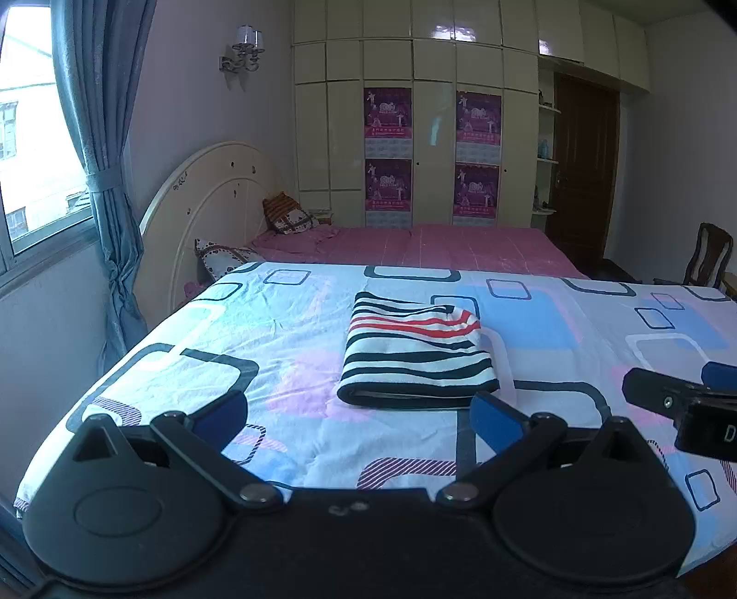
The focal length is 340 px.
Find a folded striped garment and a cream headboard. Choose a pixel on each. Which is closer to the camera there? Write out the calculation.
Folded striped garment: at (417, 357), depth ≈ 48.1 cm
Cream headboard: at (207, 208), depth ≈ 142.3 cm
Compare the depths: 48.1 < 142.3
Closer: folded striped garment
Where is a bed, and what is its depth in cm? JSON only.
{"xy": [193, 368], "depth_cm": 50.4}
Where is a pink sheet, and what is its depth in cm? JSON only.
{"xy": [415, 246], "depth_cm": 186.4}
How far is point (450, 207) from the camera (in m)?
2.722
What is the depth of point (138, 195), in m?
1.029
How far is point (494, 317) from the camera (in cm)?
67.2
